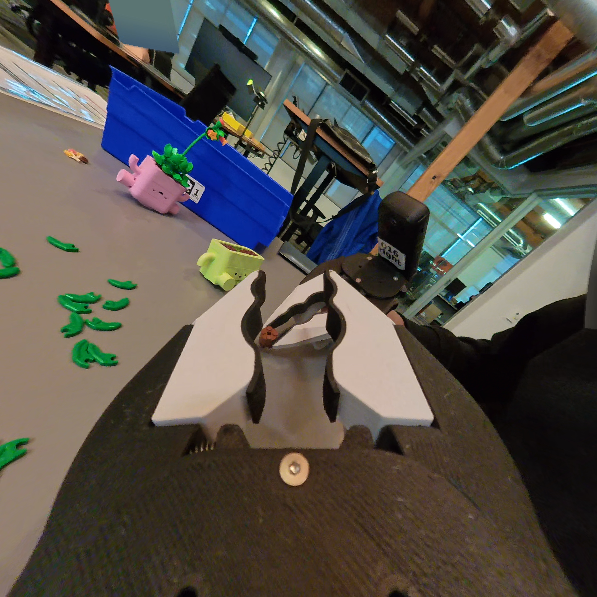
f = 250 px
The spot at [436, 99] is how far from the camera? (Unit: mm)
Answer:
Approx. 3724 millimeters
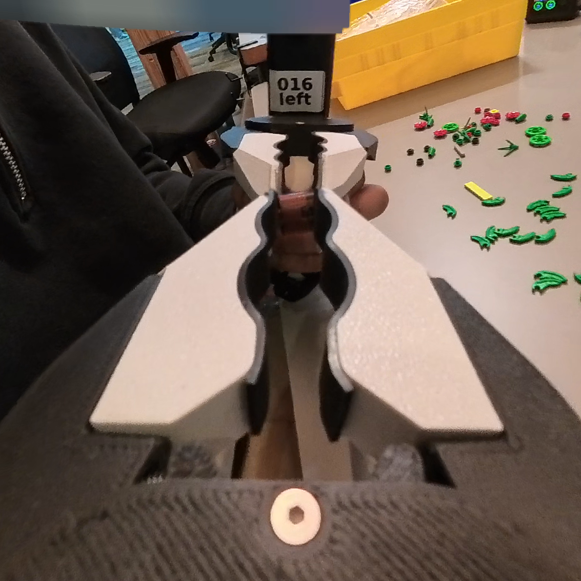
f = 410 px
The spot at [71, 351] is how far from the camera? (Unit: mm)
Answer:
Approx. 79 millimeters
